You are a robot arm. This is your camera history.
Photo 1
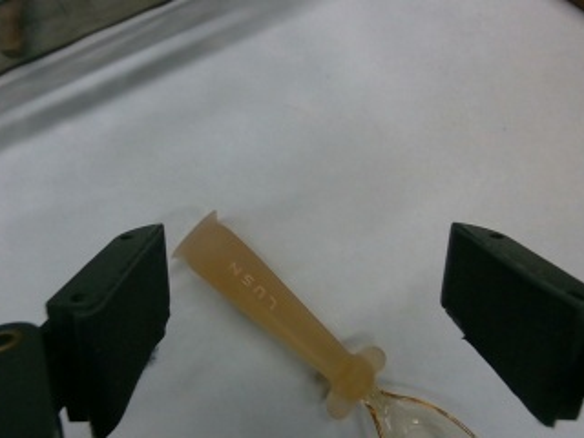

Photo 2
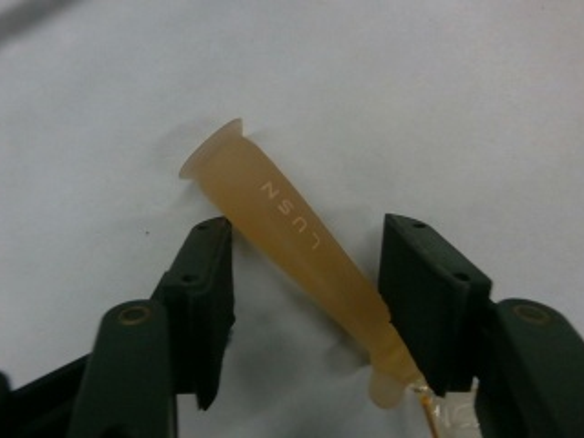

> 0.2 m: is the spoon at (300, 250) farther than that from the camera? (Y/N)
N.
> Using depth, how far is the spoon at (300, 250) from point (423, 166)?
Roughly 0.049 m.
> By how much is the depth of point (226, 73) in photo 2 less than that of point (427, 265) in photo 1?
0.042 m.
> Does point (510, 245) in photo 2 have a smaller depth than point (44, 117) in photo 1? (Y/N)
Y.
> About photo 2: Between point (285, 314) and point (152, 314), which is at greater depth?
Point (285, 314).
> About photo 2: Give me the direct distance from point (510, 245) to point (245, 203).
Roughly 0.078 m.
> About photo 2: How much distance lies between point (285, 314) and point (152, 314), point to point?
Roughly 0.052 m.
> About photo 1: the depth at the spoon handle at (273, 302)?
Roughly 0.135 m.
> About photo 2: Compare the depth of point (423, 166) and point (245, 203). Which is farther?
Point (423, 166).
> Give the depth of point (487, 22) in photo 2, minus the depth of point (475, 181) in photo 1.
-0.044 m.
